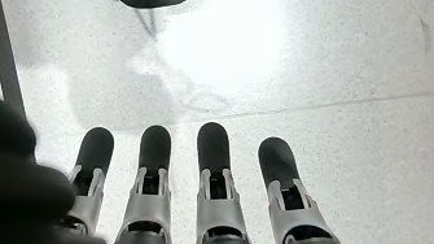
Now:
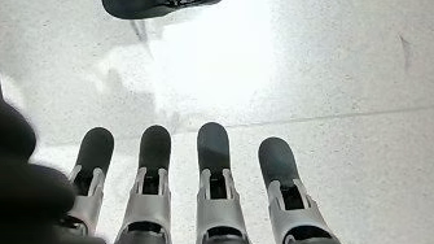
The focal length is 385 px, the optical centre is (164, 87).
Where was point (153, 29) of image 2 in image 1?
[168, 18]
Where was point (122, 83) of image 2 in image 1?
[138, 73]
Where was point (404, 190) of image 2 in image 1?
[423, 173]
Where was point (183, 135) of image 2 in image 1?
[200, 123]
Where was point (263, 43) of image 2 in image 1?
[280, 29]
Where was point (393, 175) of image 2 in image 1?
[411, 159]
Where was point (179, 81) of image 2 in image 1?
[195, 69]
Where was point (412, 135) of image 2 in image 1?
[431, 119]
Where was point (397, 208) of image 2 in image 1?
[414, 191]
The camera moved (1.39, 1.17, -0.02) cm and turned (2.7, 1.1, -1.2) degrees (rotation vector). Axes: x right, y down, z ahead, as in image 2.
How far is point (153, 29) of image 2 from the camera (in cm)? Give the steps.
Same point in image 1: (168, 18)
Lens distortion: small
Corrected for the turn = (168, 18) rotated by (-2.7, -1.1, 1.2) degrees = (162, 37)
Shift in x = 162 - 153 = 9 px, too small to triangulate
Depth: about 60.3 cm
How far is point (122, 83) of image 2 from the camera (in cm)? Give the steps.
Same point in image 1: (138, 73)
Lens distortion: small
Corrected for the turn = (138, 73) rotated by (-2.7, -1.1, 1.2) degrees = (131, 91)
Shift in x = 131 - 122 = 9 px, too small to triangulate
Depth: about 61.7 cm
